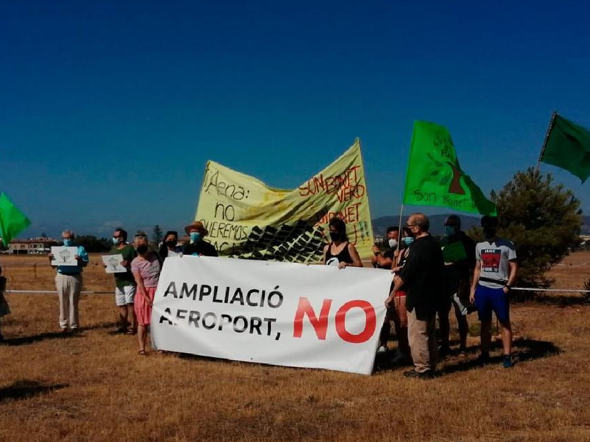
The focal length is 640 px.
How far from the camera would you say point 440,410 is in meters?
6.74

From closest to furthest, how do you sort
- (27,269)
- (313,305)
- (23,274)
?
(313,305) → (23,274) → (27,269)

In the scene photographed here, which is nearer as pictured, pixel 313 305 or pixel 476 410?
pixel 476 410

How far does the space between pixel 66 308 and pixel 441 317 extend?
7.23 m

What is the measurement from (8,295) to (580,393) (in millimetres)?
19603

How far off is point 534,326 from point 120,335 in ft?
27.0

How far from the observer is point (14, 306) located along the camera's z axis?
57.0 feet

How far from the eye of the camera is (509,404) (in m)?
7.05

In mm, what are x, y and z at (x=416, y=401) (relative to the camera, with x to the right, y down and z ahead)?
(1341, 1992, 7192)

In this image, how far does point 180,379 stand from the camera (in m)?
8.25

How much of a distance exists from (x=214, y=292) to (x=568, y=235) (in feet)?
40.9

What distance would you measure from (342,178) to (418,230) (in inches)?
106

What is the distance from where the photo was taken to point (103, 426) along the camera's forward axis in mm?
6134

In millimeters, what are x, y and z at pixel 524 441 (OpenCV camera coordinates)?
(2010, 1936, 5749)

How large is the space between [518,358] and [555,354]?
693mm

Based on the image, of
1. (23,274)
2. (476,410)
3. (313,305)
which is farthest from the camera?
(23,274)

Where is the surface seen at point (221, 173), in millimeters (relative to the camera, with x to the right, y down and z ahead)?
(-1347, -878, 11753)

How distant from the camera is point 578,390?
25.4 feet

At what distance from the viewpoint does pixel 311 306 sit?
9140mm

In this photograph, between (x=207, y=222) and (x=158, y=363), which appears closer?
(x=158, y=363)

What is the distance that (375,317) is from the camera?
8.77 meters

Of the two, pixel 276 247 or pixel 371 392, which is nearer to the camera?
pixel 371 392

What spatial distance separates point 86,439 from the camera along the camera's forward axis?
18.8 feet
